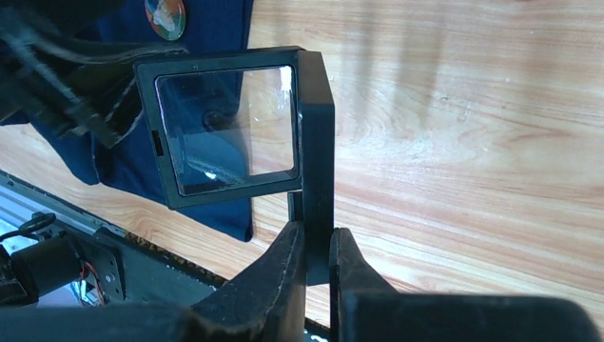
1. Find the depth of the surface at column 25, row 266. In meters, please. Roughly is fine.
About 0.49 m.
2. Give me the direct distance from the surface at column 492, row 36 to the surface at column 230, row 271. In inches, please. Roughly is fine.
About 12 in.
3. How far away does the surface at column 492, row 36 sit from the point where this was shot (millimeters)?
About 199 mm.
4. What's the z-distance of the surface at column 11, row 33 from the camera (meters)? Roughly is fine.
About 0.21 m.
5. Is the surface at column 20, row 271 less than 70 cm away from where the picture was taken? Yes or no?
Yes.
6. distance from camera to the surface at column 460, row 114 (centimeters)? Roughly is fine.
About 22 cm.
